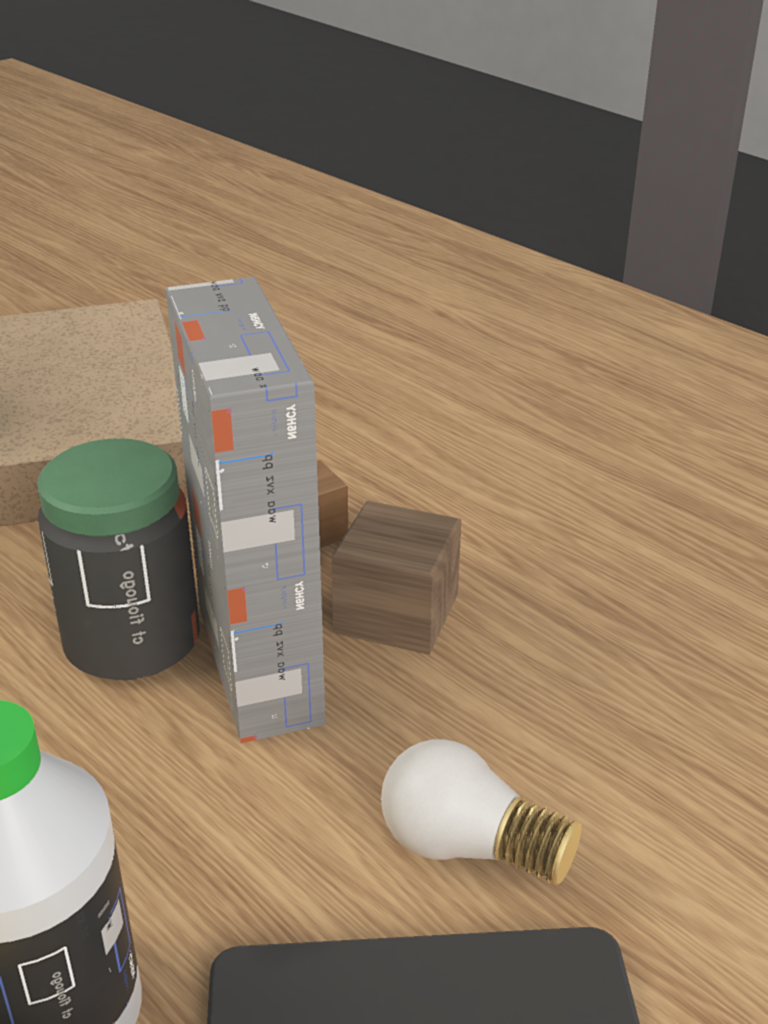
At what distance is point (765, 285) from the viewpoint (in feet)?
8.612

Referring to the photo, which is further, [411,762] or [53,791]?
[411,762]

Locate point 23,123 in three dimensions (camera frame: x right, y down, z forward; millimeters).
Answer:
(-373, -402, 1270)

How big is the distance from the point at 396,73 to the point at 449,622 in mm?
3679

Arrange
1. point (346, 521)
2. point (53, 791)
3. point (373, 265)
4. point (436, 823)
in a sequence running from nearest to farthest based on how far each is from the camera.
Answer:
point (53, 791) → point (436, 823) → point (346, 521) → point (373, 265)

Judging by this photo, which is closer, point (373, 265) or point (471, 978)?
point (471, 978)

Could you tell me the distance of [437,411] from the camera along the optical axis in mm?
782

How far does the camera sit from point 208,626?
1.933 feet

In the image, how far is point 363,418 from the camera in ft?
2.541

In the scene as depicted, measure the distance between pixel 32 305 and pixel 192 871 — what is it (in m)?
0.550

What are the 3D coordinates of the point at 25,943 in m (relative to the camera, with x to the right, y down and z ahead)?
(-0.107, 0.129, 0.366)

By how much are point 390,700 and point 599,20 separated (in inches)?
134.34

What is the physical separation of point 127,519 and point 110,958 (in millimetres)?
189

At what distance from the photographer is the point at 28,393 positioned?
2.360ft

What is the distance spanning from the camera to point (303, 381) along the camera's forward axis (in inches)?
17.72

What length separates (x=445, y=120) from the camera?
357.0 cm

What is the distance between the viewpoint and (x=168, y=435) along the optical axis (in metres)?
0.681
